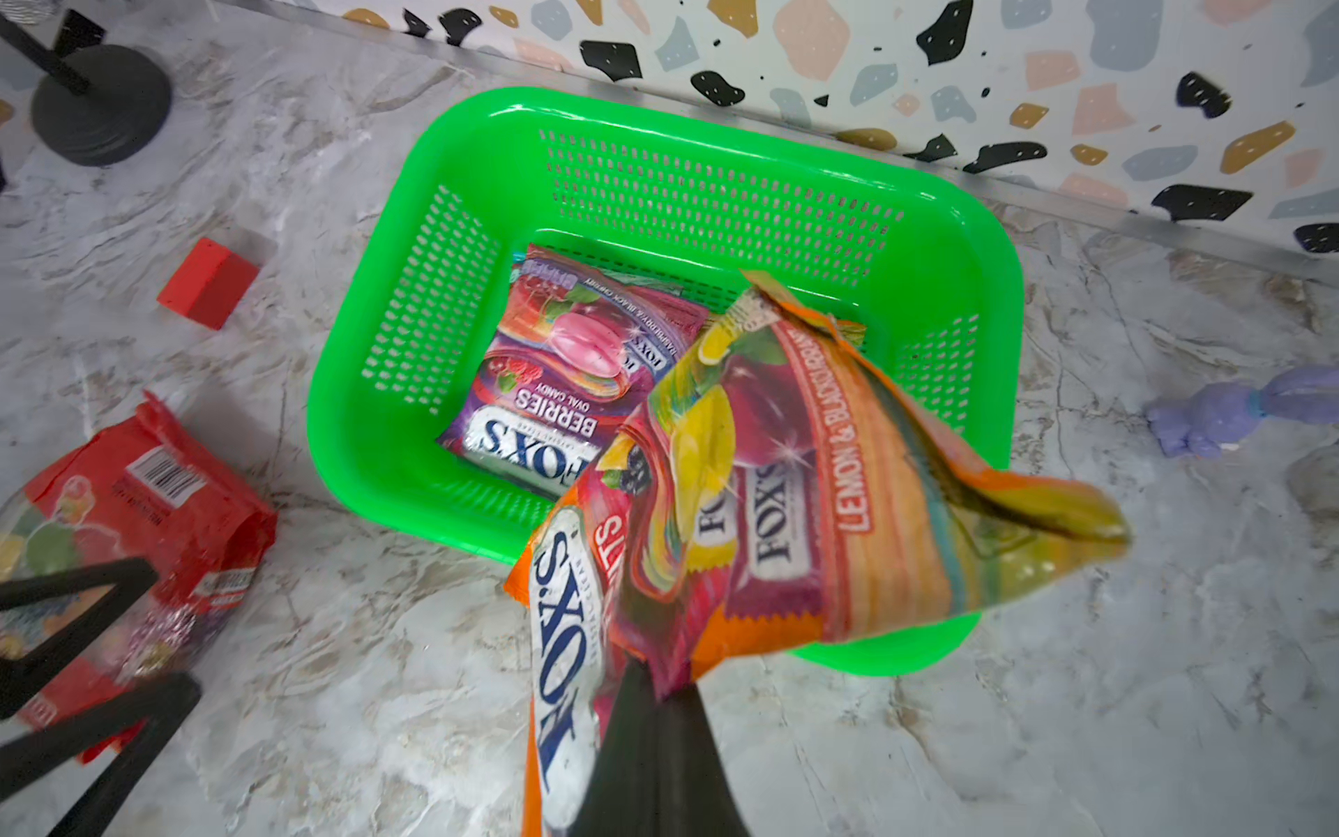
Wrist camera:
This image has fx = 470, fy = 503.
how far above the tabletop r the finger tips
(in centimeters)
The tips are 24.1 cm up.
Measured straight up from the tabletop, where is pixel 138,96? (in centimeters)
It's 1.7 cm up.
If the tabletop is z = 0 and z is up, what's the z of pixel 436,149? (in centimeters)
It's 9.8 cm up.
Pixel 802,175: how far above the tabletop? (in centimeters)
It's 9.3 cm up.
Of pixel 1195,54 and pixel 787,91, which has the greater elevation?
Pixel 1195,54 is higher.
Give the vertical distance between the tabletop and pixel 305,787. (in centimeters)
It's 0.0 cm up.
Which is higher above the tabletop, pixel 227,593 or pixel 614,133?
It's pixel 614,133.
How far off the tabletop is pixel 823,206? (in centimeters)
Its height is 7.6 cm.
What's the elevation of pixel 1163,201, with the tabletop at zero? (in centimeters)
It's 0.0 cm up.
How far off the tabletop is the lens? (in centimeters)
It's 34.5 cm up.
